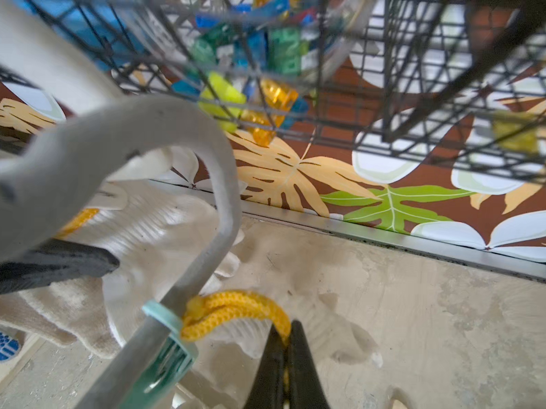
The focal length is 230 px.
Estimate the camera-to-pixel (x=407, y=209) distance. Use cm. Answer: The depth is 32.2 centimetres.
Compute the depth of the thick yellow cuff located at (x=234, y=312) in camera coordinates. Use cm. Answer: About 8.1 centimetres.
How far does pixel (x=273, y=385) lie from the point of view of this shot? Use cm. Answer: Around 6.3 centimetres.
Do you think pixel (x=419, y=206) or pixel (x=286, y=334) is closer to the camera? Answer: Pixel (x=286, y=334) is nearer.
